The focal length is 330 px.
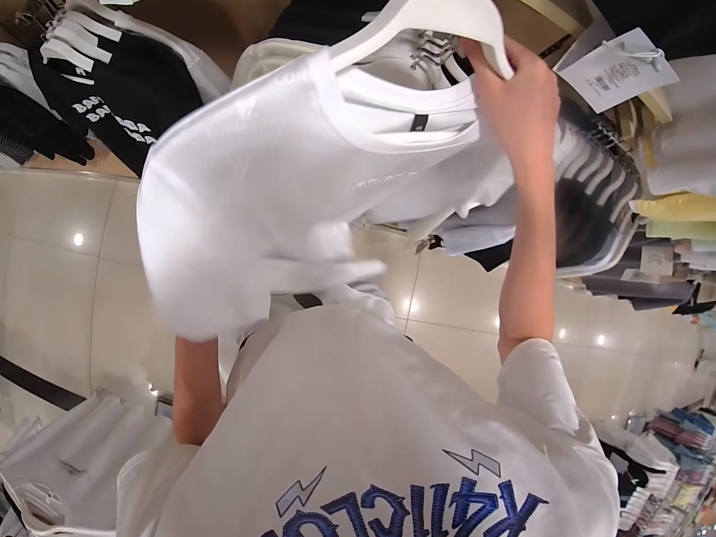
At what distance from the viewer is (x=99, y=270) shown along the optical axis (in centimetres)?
125.1

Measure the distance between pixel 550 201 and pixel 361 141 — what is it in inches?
7.37

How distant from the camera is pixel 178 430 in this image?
33.6 cm

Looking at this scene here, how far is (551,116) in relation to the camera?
22.6 cm

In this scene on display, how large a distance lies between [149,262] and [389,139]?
0.746 ft

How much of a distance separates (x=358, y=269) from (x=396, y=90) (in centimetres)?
45.1

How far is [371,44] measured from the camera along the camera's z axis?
6.56 inches

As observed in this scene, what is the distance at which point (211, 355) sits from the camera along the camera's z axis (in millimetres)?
364

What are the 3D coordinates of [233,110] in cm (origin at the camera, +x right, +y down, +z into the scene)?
(-7.6, -10.0, 17.4)

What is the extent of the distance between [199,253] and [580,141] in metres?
0.74

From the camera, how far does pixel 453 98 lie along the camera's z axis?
0.812ft

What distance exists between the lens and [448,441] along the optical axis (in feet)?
0.69

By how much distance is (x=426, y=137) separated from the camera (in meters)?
0.26

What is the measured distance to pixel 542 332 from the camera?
33.5 centimetres

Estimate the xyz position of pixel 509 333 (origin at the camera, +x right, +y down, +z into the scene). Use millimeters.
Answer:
(193, 80, 374)

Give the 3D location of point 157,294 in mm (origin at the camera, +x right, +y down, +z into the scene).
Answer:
(-187, 24, 262)

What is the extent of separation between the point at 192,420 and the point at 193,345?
0.10 metres
